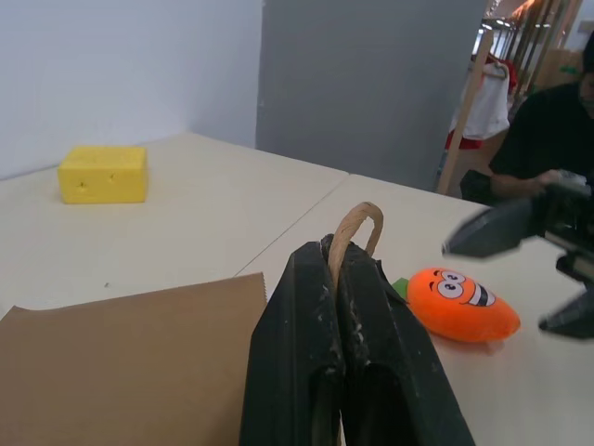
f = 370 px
What's the depth of the orange plush carrot at [464, 306] in this frame? 0.298 meters
What distance is the spot at pixel [556, 208] from the camera at? 0.191 meters
Depth estimate for the spot at pixel [241, 50], please. 0.855 meters
In terms of distance to the camera, which is greater: the spot at pixel [354, 345] or the spot at pixel [6, 198]? the spot at pixel [6, 198]
